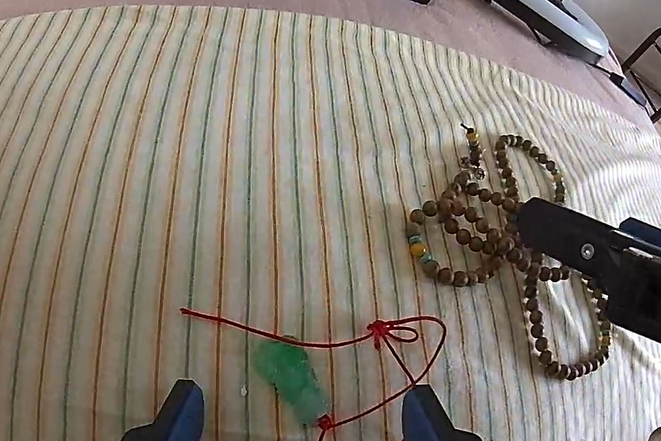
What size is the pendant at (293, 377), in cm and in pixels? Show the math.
Actual size ≈ 3.1 cm
Opposite edges: (262, 340), (324, 414)
Size in the image = sqrt((324 - 262)^2 + (414 - 340)^2) = 97 px
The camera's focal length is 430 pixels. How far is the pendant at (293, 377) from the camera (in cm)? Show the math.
Depth = focal length * actual size / size in the image = 430 * 3.1 / 97 = 13.7 cm
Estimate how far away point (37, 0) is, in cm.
17.6
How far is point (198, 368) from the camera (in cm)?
12.9
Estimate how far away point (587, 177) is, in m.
0.232
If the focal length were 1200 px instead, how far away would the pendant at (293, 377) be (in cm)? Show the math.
Depth = focal length * actual size / size in the image = 1200 * 3.1 / 97 = 38.4 cm
